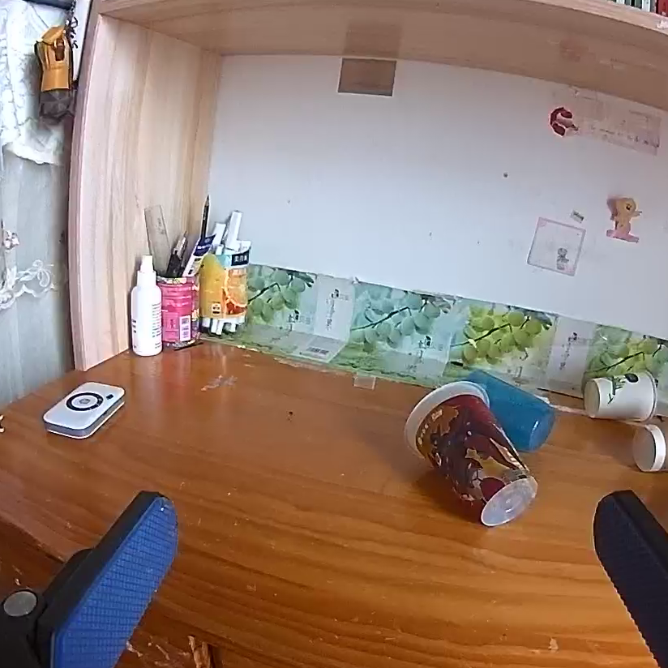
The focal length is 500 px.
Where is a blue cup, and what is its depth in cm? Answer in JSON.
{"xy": [525, 418], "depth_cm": 50.0}
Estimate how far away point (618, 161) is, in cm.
60.9
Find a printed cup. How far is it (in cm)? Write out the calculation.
Location: (453, 430)
Endpoints: (426, 395), (526, 507)
Size in pixels = √((526 - 426)² + (507 - 395)²) = 150 px
Physical size ≈ 13.2 cm
Depth = focal length · physical size / size in pixels = 500 · 13.2 / 150 = 44.0 cm
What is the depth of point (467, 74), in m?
0.62
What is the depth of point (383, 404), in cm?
58.6
